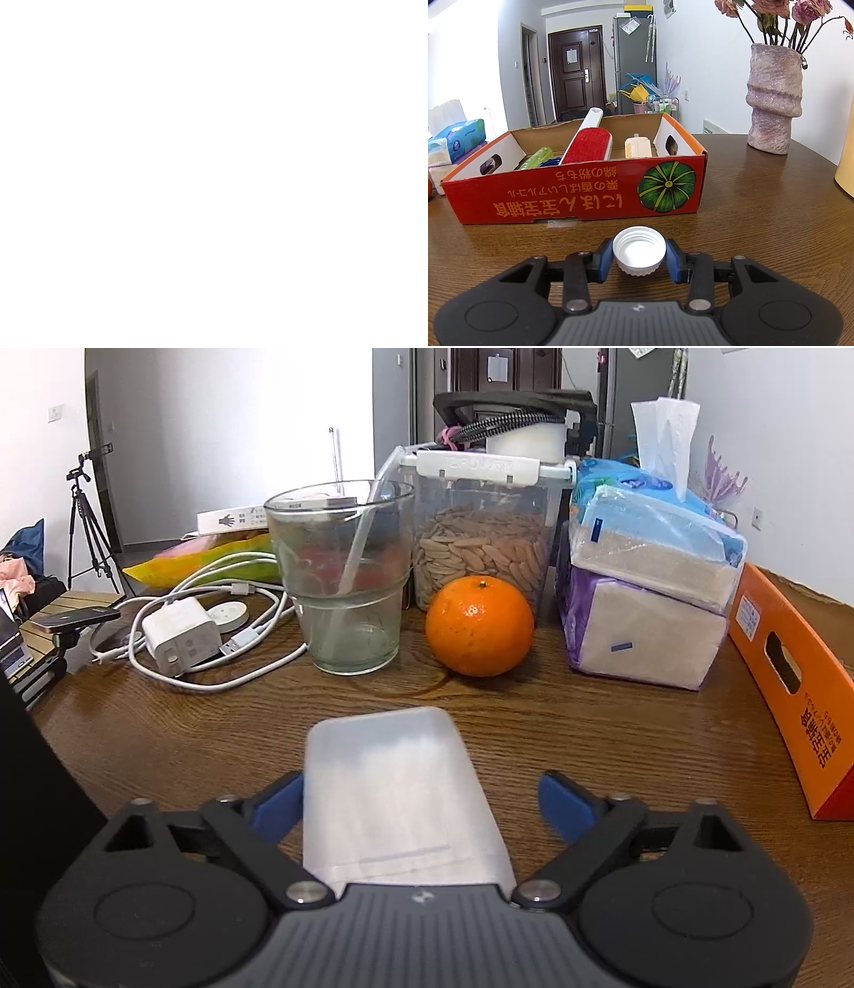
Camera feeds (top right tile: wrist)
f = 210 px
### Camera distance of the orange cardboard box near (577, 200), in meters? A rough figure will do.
Roughly 0.20 m.

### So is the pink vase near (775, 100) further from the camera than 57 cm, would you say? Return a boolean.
False

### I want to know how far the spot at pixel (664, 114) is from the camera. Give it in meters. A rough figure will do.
Roughly 0.38 m.

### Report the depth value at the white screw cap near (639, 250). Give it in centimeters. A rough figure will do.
Roughly 13 cm.

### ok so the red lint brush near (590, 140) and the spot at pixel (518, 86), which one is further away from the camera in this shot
The spot at pixel (518, 86).

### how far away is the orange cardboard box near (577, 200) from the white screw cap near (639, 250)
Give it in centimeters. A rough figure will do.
Roughly 10 cm.

